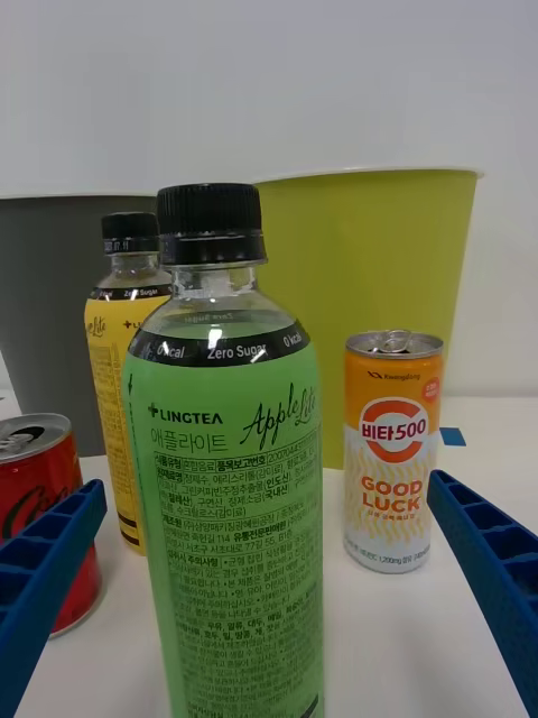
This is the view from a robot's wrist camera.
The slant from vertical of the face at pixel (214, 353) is 35 deg.
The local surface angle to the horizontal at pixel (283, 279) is 81 deg.
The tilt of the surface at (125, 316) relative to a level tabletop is 67 deg.
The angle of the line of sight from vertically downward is 73 deg.
